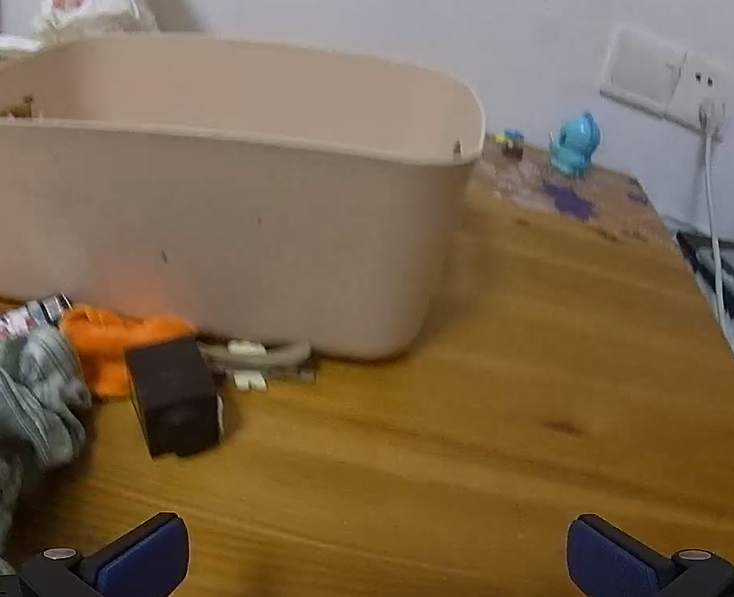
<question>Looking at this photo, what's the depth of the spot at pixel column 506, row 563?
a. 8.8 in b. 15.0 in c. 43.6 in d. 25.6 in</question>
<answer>a</answer>
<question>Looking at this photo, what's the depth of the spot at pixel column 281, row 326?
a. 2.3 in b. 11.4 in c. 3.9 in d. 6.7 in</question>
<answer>b</answer>
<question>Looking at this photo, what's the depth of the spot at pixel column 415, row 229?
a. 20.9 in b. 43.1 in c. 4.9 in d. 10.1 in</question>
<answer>d</answer>
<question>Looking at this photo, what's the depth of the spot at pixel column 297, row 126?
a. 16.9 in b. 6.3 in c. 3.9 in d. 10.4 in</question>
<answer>a</answer>
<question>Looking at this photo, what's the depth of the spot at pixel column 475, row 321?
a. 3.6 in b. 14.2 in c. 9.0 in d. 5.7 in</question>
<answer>b</answer>
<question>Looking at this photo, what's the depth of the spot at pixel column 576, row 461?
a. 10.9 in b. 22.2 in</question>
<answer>a</answer>
